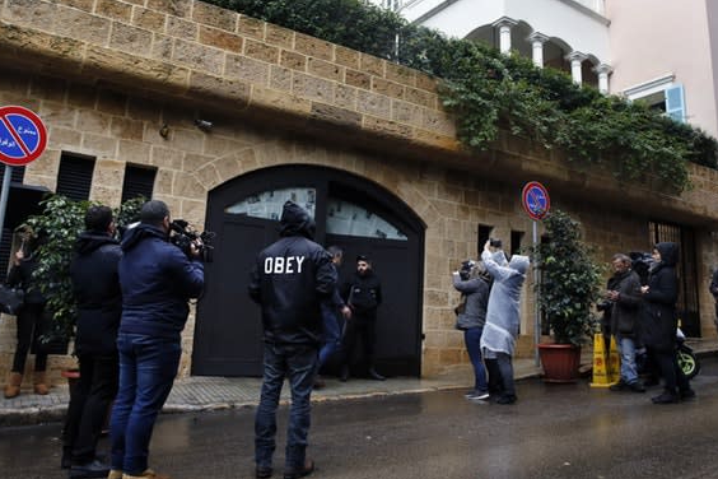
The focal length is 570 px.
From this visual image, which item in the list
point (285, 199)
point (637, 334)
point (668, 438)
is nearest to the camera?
point (668, 438)

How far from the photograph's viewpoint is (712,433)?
4.78m

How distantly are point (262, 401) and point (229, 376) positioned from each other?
415cm

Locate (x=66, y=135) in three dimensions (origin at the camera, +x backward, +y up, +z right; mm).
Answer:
(-7097, 1292, -3634)

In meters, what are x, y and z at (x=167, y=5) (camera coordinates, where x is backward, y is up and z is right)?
(-7.41, 3.06, -2.50)

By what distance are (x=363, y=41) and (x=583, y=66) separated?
11.2m

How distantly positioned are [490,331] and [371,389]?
201cm

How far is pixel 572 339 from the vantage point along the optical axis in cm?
803

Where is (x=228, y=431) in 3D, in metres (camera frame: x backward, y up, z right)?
(-5.16, -1.72, -1.17)

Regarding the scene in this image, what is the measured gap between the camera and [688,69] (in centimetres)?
1517

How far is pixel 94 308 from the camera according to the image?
158 inches

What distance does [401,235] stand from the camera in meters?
9.60

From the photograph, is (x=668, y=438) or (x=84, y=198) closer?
(x=668, y=438)

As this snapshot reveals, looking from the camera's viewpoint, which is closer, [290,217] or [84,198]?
[290,217]

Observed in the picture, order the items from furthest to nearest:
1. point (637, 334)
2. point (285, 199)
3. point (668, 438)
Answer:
point (285, 199) > point (637, 334) > point (668, 438)

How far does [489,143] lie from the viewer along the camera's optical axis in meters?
9.59

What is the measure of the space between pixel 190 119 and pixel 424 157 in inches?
150

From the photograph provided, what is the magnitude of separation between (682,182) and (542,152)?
12.9 ft

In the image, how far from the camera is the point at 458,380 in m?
8.66

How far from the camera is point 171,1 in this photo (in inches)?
293

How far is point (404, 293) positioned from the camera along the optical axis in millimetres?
9416

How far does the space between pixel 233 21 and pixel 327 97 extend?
1.66m

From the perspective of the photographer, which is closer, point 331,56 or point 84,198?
point 84,198
